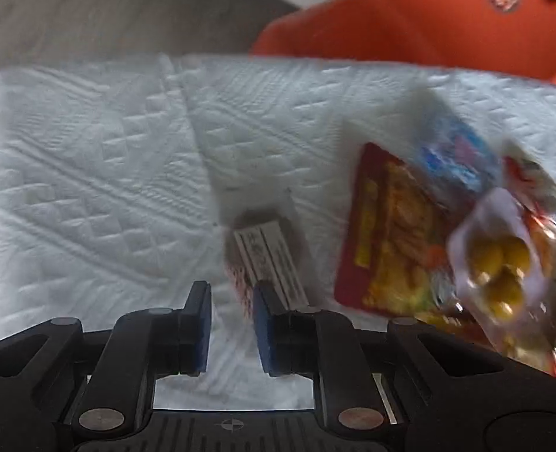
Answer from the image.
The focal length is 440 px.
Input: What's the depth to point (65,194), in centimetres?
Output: approx. 18.9 cm
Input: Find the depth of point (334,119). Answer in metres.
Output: approx. 0.258 m
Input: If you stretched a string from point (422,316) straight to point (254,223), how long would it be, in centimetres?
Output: approx. 10.4 cm
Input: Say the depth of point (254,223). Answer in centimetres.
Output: approx. 22.1 cm
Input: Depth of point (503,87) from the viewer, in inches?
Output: approx. 13.5 in
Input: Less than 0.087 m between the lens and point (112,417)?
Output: yes
